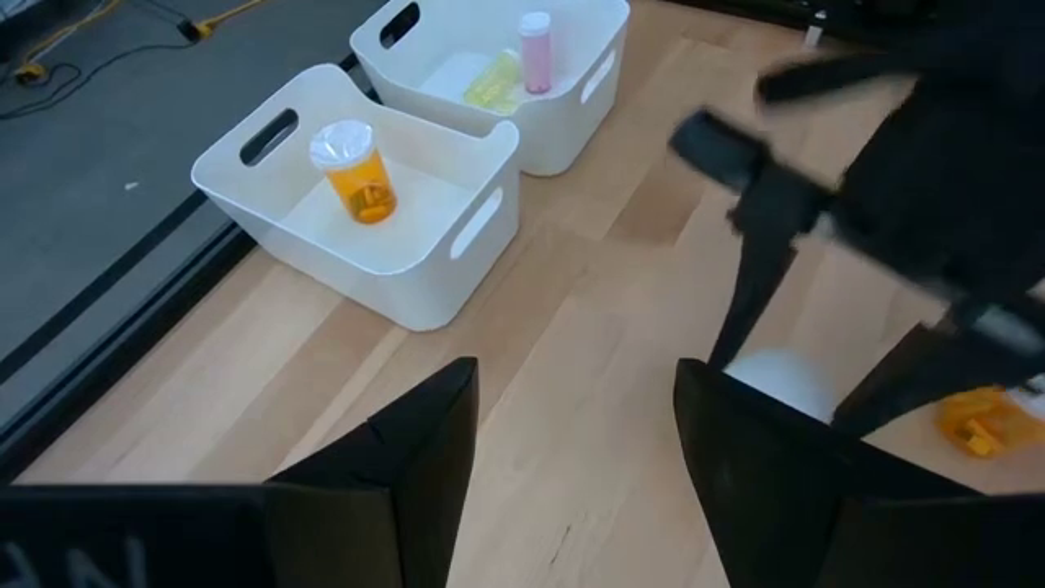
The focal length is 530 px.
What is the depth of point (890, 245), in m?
0.18
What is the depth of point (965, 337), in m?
0.18
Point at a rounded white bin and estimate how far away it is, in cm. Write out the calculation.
Position in the image: (466, 177)
Edge pixels: (249, 116), (504, 249)
Span in pixels = √((504 − 249)² + (249 − 116)²) = 288 px
Actual span ≈ 21.2 cm
Distance = focal length × actual span ÷ span in pixels = 530 × 21.2 ÷ 288 = 39.0 cm
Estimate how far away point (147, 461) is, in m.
0.33
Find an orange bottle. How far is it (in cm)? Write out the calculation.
Position in the image: (343, 149)
Edge pixels: (334, 123), (369, 223)
Span in pixels = √((369 − 334)² + (223 − 123)²) = 106 px
Actual span ≈ 7.7 cm
Distance = focal length × actual span ÷ span in pixels = 530 × 7.7 ÷ 106 = 38.5 cm
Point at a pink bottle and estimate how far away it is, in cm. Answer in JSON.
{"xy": [539, 59], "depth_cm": 45.4}
